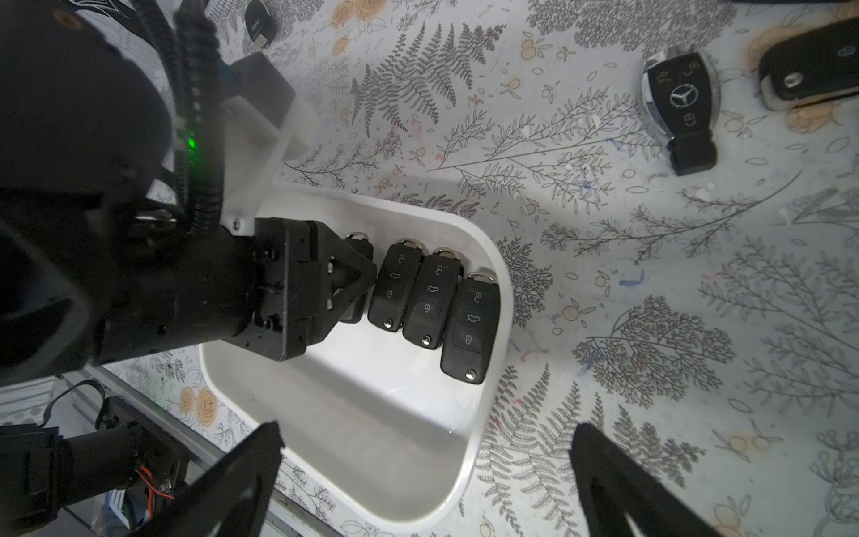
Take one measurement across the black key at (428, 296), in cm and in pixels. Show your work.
Physical size ≈ 3.1 cm
Endpoints: (411, 291), (450, 303)
Size in pixels = sqrt((450 - 411)^2 + (303 - 291)^2) = 41 px
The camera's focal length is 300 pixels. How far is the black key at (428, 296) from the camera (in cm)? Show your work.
Depth = focal length * physical size / size in pixels = 300 * 3.1 / 41 = 22.7 cm
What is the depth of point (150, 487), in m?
0.341
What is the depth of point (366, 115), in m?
0.299
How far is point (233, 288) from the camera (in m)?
0.144
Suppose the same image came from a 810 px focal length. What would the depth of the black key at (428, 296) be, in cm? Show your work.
Depth = focal length * physical size / size in pixels = 810 * 3.1 / 41 = 61.2 cm
